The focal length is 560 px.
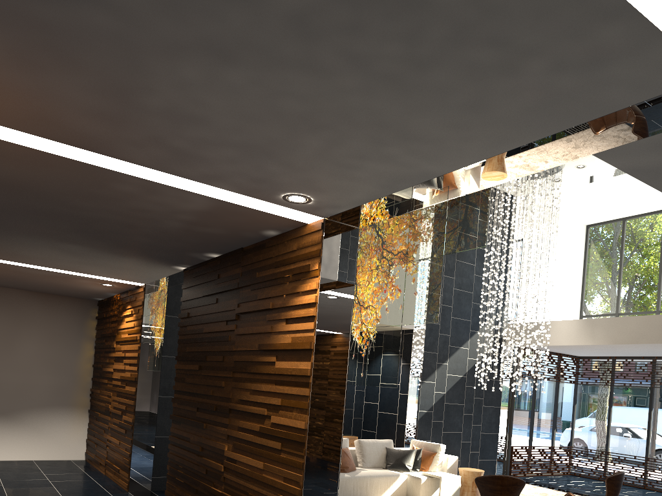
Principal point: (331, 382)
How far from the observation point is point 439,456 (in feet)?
28.4

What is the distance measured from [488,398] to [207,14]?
34.3ft

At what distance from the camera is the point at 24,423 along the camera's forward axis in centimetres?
921

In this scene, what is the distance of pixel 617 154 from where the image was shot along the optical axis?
8.44 feet

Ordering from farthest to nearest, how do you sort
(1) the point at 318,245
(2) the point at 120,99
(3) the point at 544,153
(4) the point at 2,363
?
(4) the point at 2,363 > (1) the point at 318,245 > (3) the point at 544,153 > (2) the point at 120,99

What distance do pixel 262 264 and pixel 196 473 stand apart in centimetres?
222

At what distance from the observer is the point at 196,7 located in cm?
178

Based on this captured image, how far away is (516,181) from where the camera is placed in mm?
10330

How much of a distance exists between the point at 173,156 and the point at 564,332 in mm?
9637

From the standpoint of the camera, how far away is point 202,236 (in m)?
4.70

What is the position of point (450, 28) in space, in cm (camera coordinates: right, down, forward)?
(38, -113, 179)

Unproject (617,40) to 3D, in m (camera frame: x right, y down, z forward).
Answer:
(0.92, -1.09, 1.78)

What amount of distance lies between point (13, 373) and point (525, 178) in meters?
9.31

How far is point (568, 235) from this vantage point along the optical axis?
12.9 m

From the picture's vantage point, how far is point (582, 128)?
7.74ft

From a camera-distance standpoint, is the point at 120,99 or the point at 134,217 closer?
the point at 120,99

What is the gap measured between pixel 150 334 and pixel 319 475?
14.7 ft

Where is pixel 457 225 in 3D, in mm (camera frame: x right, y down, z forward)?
(1029, -1278, 4541)

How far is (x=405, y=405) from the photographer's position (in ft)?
33.7

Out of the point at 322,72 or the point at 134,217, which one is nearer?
the point at 322,72

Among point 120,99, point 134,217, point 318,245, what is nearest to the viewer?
point 120,99

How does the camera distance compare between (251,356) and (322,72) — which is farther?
(251,356)

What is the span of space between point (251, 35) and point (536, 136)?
131 centimetres
